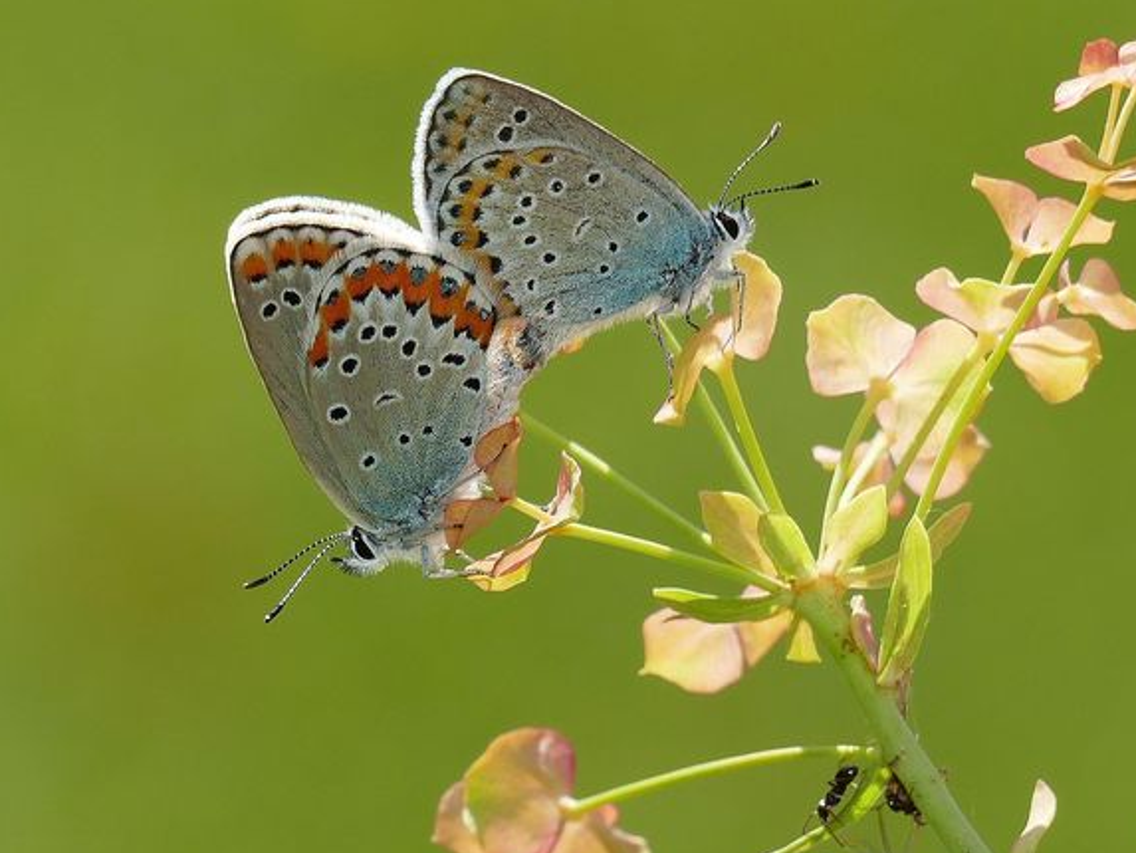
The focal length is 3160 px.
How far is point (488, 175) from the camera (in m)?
0.157
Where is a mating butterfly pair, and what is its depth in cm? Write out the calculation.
Position in the image: (458, 300)
Edges: (260, 582), (776, 129)
Apparent size = sqrt((776 - 260)^2 + (582 - 129)^2) = 687 px
True size: about 3.4 cm
Depth = focal length * true size / apparent size = 3160 * 3.4 / 687 = 15.6 cm
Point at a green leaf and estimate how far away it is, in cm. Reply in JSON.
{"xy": [908, 606], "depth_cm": 12.7}
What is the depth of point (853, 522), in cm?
13.4
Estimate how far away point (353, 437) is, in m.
0.154
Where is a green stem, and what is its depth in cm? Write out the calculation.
Position in the image: (708, 772)
Edges: (562, 804), (867, 748)
Apparent size = sqrt((867 - 562)^2 + (804 - 748)^2) = 310 px
True size: about 1.3 cm
Depth = focal length * true size / apparent size = 3160 * 1.3 / 310 = 13.3 cm
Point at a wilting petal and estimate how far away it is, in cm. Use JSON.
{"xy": [706, 649], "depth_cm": 14.7}
